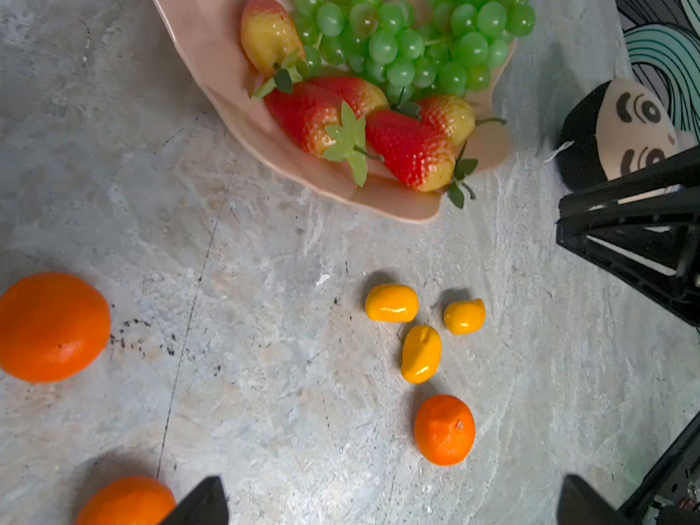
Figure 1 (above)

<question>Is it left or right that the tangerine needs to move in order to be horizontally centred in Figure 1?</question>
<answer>right</answer>
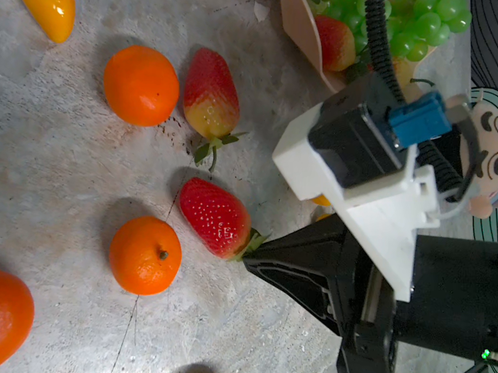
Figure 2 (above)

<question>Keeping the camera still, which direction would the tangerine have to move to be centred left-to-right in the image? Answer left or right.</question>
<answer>right</answer>
